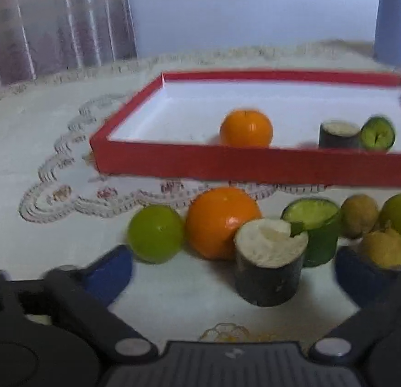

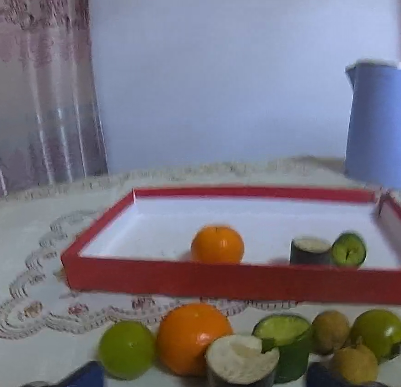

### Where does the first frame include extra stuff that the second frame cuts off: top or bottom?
Bottom.

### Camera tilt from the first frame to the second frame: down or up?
Up.

